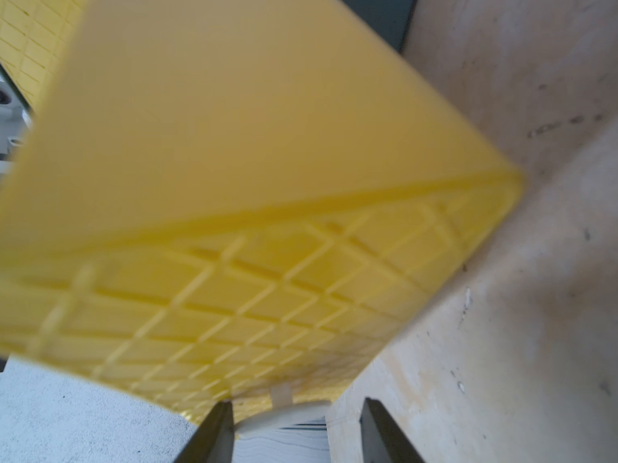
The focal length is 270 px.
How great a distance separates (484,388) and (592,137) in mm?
94

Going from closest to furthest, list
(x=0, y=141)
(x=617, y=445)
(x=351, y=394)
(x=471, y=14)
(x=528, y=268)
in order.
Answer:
(x=617, y=445)
(x=528, y=268)
(x=471, y=14)
(x=0, y=141)
(x=351, y=394)

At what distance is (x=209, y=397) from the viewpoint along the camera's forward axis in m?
0.09

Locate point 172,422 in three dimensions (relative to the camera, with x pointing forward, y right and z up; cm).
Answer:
(50.7, -26.8, -35.1)

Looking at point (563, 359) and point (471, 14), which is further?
point (471, 14)

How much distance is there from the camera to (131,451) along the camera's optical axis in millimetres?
479

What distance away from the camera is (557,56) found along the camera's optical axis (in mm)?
85

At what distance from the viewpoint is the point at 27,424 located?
481 millimetres

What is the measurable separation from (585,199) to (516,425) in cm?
7.9

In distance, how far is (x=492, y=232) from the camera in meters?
0.11

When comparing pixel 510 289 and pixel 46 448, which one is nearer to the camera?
pixel 510 289

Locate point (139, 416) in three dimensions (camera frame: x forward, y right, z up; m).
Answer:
(0.507, -0.334, -0.339)

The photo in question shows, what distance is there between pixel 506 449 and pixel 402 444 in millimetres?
69

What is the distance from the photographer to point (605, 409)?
0.07m

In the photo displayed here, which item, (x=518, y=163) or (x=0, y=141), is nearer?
(x=518, y=163)

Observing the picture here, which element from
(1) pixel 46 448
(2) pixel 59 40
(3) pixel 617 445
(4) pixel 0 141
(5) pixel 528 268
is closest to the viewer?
(3) pixel 617 445

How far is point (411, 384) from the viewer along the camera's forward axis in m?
0.18

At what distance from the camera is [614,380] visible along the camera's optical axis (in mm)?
72

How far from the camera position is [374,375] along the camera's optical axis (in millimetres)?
240

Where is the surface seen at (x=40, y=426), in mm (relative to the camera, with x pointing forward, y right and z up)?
(482, -513, -347)

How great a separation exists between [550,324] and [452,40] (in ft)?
0.37

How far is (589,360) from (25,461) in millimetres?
793

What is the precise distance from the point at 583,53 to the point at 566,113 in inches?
0.53
